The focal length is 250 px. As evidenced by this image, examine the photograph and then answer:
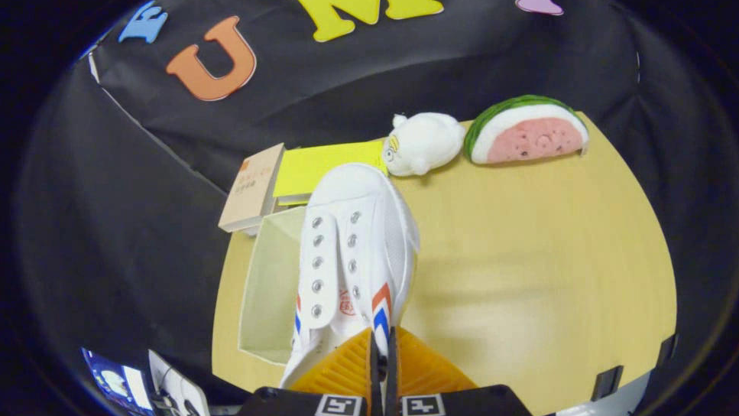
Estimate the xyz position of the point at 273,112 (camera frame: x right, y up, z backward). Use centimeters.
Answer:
(-31.0, 36.0, -69.7)

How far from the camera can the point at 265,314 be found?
36.7 cm

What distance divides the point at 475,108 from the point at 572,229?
1.720 feet

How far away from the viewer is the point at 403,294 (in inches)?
5.46

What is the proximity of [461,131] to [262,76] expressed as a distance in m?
0.59

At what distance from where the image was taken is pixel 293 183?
0.55 meters

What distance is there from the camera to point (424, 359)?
0.10m

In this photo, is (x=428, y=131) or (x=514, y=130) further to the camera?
(x=428, y=131)

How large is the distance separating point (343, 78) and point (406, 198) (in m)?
0.44

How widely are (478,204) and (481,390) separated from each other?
17.73 inches

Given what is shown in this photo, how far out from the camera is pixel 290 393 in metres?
0.06

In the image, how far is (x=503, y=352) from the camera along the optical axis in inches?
10.72

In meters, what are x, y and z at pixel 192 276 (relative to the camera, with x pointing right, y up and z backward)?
(-0.703, -0.283, -0.741)

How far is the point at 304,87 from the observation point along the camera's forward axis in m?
0.63

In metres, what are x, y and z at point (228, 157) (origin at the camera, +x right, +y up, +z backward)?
(-0.547, 0.233, -0.823)

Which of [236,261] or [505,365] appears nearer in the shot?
[505,365]

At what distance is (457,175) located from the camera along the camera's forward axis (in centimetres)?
52.7

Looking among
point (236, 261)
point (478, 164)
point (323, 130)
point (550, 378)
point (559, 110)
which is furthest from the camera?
point (323, 130)

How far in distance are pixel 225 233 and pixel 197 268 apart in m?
0.22

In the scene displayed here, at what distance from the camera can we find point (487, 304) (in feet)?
1.10

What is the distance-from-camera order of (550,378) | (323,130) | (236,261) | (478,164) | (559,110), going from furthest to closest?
1. (323,130)
2. (236,261)
3. (478,164)
4. (559,110)
5. (550,378)

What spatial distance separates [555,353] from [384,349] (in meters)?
0.35

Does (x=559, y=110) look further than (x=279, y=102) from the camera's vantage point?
No
